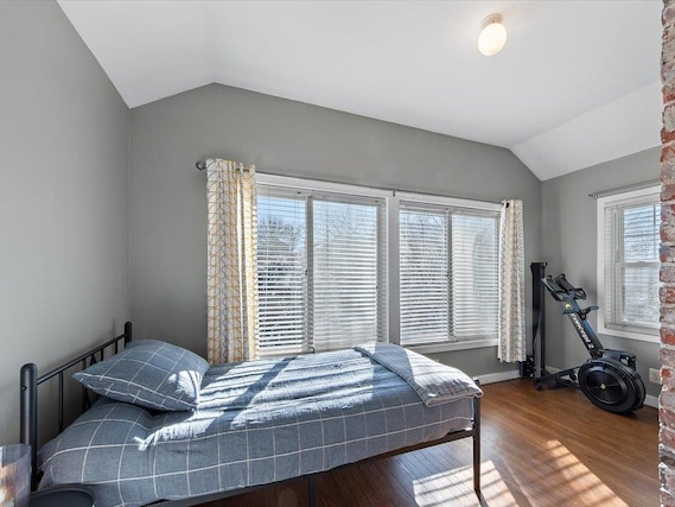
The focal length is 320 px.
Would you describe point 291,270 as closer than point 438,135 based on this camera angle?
Yes

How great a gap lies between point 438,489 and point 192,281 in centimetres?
227

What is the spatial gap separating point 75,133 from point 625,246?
4.79 m

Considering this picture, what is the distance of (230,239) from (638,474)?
3.27 meters

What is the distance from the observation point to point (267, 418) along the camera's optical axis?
4.85 feet

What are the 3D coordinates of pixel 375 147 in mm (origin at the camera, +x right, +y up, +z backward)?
(396, 1093, -3255)

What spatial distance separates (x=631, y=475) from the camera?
2.02m

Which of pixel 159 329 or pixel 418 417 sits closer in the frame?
pixel 418 417

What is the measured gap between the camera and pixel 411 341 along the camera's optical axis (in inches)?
134

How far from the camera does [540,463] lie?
2170 millimetres

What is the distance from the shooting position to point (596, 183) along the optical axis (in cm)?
352

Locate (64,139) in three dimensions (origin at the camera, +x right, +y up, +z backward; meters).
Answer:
(-1.39, 0.58, -1.65)

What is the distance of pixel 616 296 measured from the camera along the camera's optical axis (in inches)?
132

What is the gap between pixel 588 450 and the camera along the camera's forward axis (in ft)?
7.56

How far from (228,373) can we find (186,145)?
1834 mm

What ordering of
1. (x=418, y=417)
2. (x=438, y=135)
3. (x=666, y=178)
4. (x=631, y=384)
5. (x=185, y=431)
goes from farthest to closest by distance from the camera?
1. (x=438, y=135)
2. (x=631, y=384)
3. (x=418, y=417)
4. (x=185, y=431)
5. (x=666, y=178)

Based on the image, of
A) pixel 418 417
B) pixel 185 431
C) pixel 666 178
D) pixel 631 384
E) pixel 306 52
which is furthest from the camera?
pixel 631 384

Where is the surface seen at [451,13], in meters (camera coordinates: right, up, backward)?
(0.71, 1.50, -1.96)

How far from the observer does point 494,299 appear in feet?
12.5

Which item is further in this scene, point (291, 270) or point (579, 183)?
point (579, 183)

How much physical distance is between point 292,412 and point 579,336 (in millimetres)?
3463

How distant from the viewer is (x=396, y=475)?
2.06 m

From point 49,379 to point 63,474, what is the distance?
50cm
